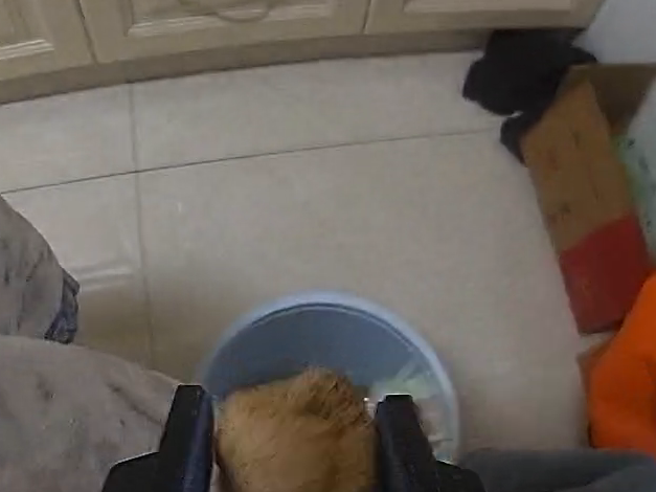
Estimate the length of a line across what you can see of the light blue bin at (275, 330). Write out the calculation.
Physical size: about 21.8 cm
Edge pixels: (223, 334), (455, 389)
Apparent size = sqrt((455 - 223)^2 + (389 - 334)^2) = 238 px
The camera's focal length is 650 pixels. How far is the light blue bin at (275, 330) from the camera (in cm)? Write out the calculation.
Depth = focal length * physical size / apparent size = 650 * 21.8 / 238 = 59.5 cm
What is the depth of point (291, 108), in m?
0.992
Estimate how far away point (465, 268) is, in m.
0.910
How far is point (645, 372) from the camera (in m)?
0.531
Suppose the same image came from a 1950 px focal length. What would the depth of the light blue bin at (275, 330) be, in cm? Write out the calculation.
Depth = focal length * physical size / apparent size = 1950 * 21.8 / 238 = 178.6 cm
